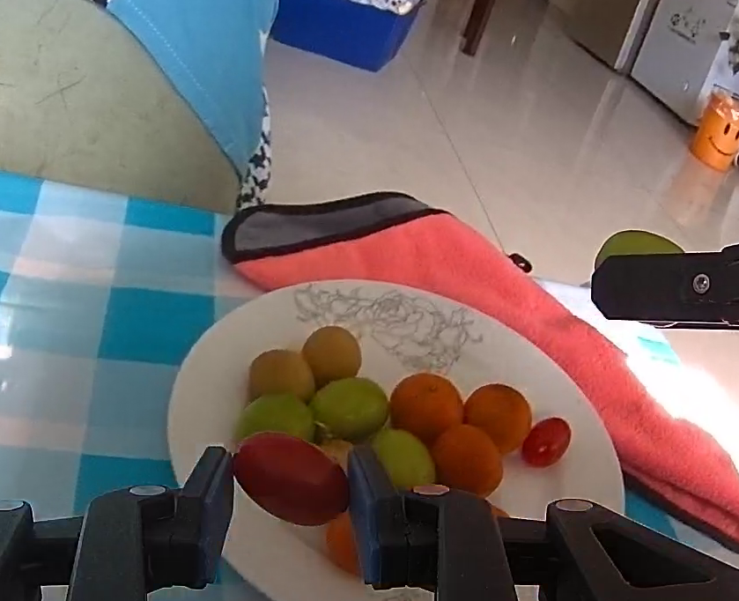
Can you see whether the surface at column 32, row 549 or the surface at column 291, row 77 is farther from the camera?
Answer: surface at column 291, row 77
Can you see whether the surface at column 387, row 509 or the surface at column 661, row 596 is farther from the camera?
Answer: surface at column 387, row 509
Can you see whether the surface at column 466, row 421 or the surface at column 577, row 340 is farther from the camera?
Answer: surface at column 577, row 340
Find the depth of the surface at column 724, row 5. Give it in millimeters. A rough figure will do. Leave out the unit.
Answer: 2199
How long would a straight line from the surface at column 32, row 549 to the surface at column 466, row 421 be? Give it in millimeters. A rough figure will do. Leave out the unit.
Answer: 220
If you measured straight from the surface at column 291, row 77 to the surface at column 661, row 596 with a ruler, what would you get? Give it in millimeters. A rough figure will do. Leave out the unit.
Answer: 1613
